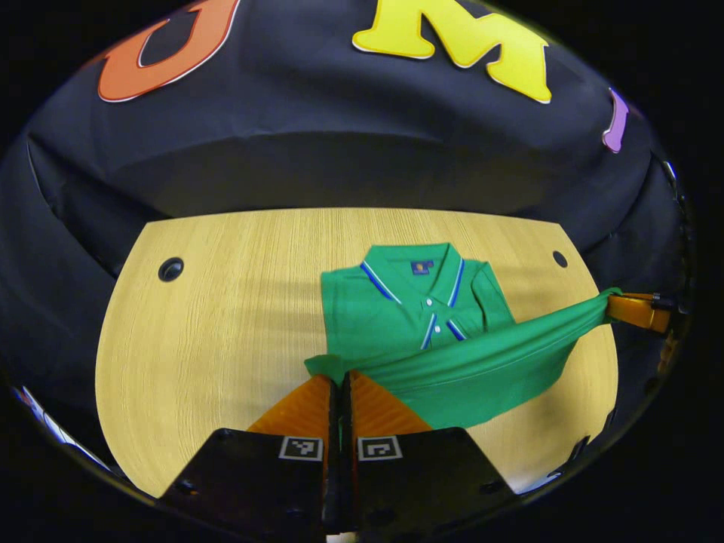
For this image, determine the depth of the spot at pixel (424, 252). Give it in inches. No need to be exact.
It's roughly 15 inches from the lens.

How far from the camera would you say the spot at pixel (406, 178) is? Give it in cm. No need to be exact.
I'd say 38 centimetres.

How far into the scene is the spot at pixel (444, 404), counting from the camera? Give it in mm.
Depth: 229 millimetres.

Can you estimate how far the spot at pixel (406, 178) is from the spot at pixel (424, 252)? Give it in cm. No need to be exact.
It comes to 15 centimetres.

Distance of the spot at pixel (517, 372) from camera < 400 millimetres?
yes

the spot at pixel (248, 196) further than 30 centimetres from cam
yes

